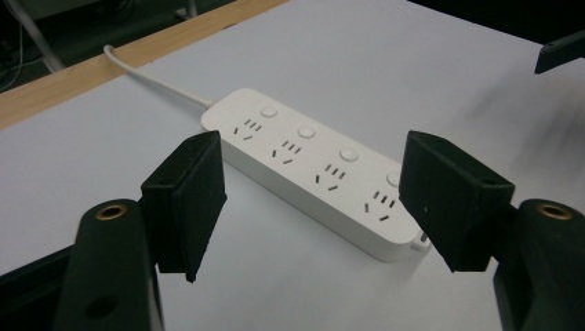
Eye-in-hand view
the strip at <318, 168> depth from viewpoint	23.6 cm
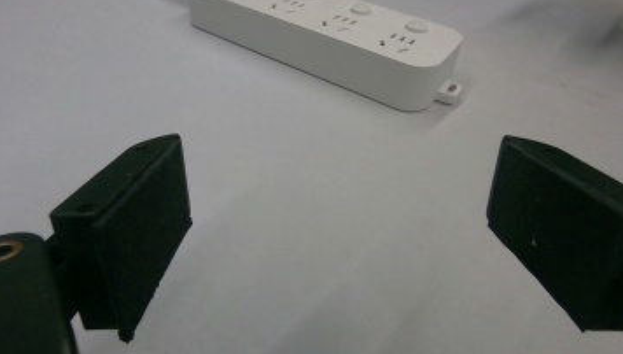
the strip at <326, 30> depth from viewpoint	23.9 cm
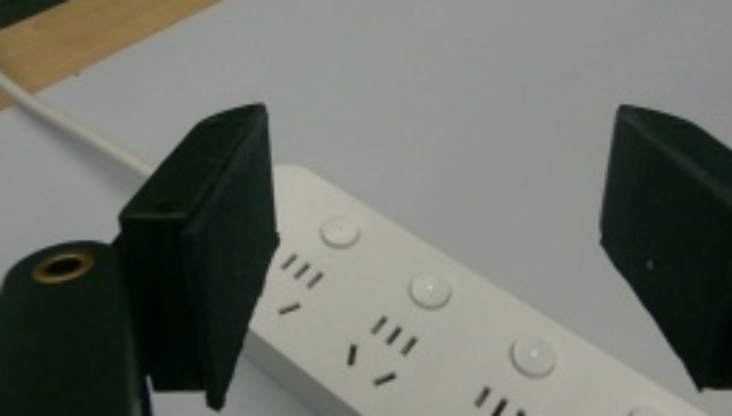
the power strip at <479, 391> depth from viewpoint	20.1 cm
